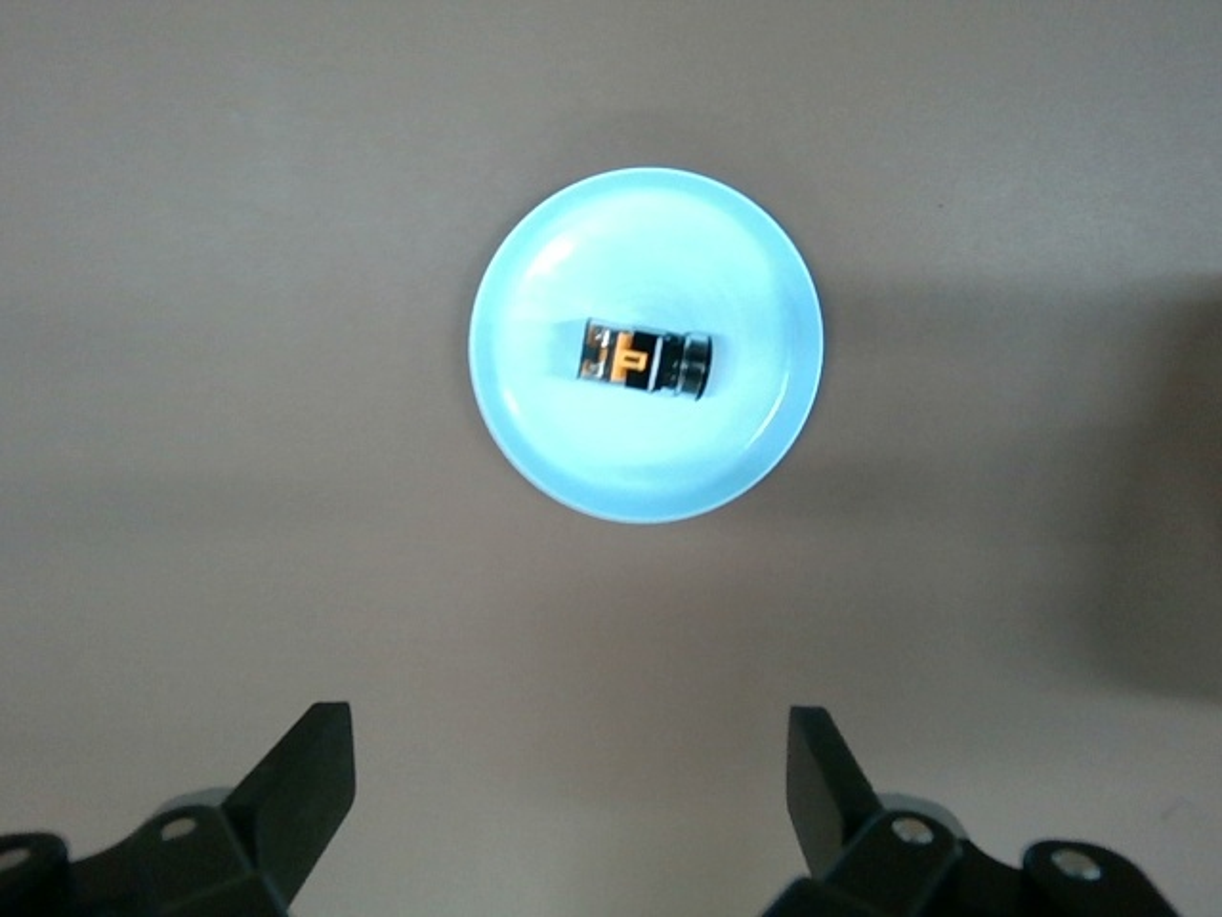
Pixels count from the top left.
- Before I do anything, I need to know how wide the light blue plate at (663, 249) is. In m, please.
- Something like 0.186 m.
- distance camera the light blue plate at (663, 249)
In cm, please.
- The camera is 38.7 cm from the light blue plate at (663, 249).
